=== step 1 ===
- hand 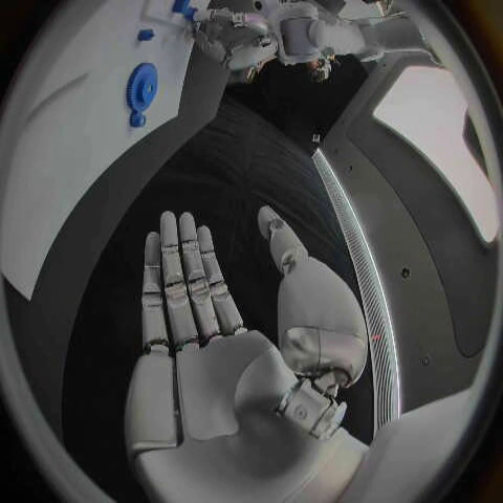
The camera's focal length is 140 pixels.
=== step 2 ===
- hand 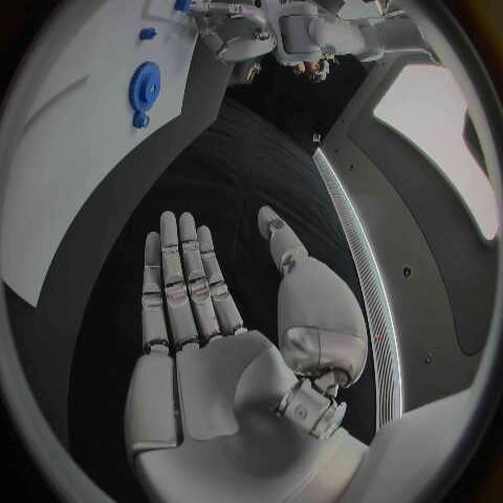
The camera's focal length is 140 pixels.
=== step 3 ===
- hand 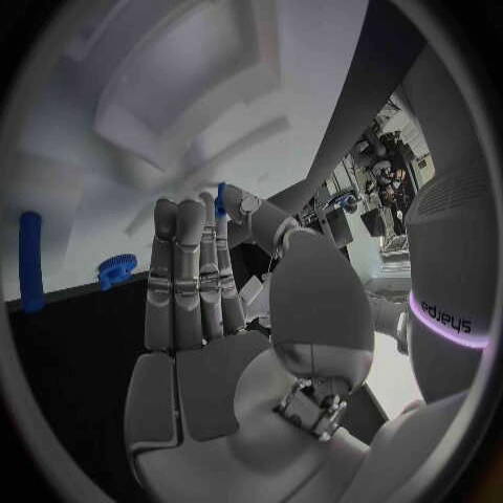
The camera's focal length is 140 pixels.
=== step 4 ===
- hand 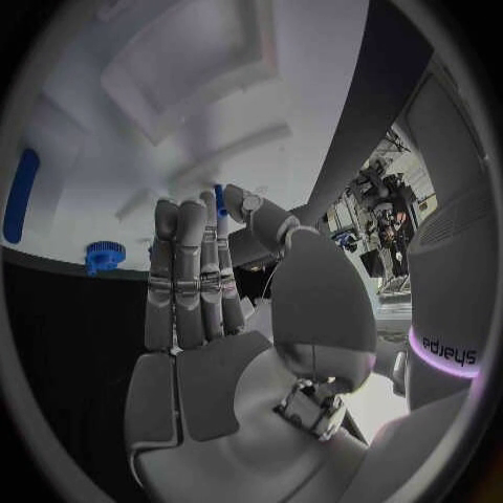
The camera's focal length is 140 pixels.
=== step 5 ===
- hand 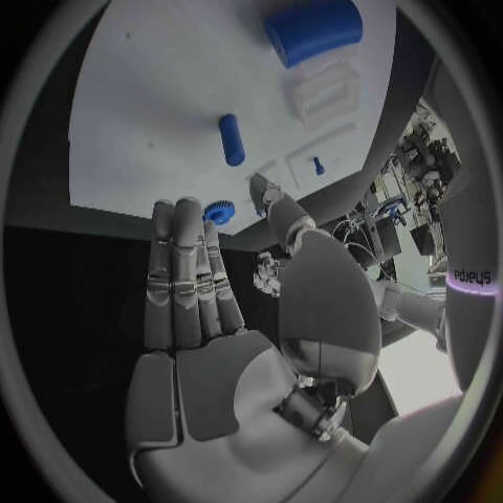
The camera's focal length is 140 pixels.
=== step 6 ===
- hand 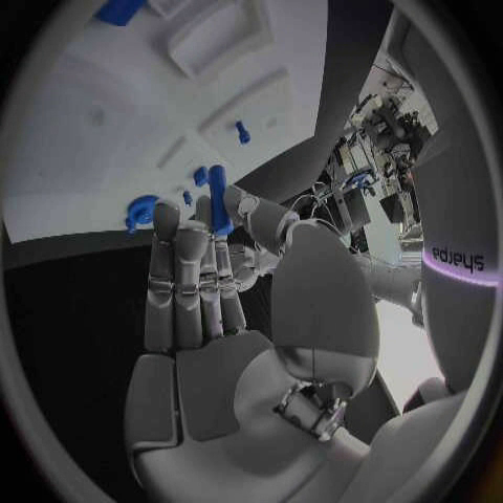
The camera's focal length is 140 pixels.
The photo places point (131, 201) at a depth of 0.6 ft.
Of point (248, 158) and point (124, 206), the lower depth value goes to point (124, 206).
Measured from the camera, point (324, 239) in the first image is 4.3 ft away.
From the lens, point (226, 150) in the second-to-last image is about 0.3 ft away.
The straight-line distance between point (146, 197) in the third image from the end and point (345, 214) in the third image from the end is 10.5 ft.
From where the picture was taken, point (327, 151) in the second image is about 8.2 ft away.
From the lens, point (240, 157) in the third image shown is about 0.4 ft away.
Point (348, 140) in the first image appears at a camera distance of 6.1 ft.
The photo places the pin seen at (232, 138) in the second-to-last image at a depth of 0.3 ft.
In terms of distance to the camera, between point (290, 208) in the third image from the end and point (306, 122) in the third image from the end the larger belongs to point (290, 208) in the third image from the end.
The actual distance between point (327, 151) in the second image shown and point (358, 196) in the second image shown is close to 4.8 ft.
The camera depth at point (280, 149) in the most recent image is 0.8 ft.
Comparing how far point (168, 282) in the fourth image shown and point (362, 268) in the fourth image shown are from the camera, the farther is point (362, 268) in the fourth image shown.
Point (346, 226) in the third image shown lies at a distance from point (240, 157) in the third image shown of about 4.7 ft.
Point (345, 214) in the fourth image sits 8.1 ft from the camera.
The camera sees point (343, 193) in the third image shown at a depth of 3.5 ft.
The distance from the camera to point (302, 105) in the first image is 7.2 ft.
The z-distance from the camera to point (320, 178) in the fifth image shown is 0.8 ft.
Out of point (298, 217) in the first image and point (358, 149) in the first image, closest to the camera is point (298, 217) in the first image.
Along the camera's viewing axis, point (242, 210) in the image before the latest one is 1.0 ft out.
